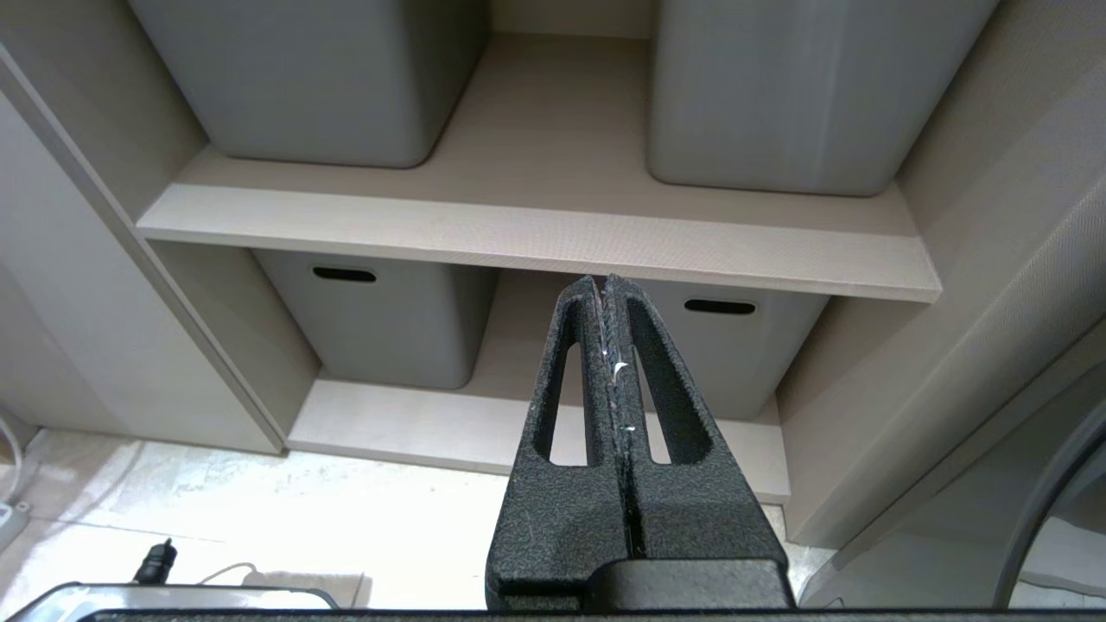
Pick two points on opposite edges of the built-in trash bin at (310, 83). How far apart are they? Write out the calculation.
Real size ~ 27.8 cm
Endpoints: (177, 83), (465, 83)
Apparent size = 465 - 177 = 288 px
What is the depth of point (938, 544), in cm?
45.1
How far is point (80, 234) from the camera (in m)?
0.51
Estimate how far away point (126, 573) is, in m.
0.74
